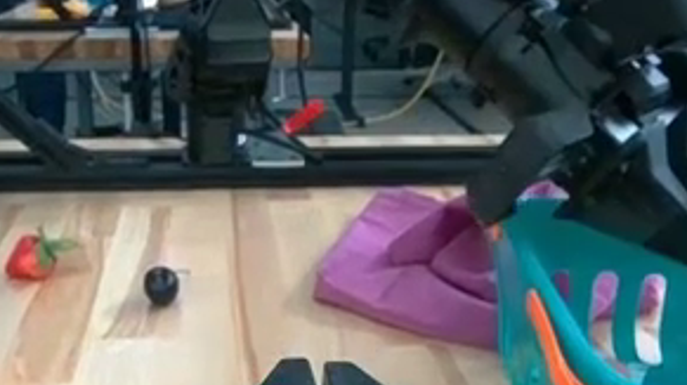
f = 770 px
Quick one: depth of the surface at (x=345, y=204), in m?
roughly 0.713 m
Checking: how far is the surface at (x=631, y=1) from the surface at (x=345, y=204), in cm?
roughly 38.1 cm
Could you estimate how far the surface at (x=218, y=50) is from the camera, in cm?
roughly 67.9 cm
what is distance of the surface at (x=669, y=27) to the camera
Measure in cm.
roughly 36.0 cm
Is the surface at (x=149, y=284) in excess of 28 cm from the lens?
yes
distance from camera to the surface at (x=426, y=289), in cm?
roughly 50.9 cm
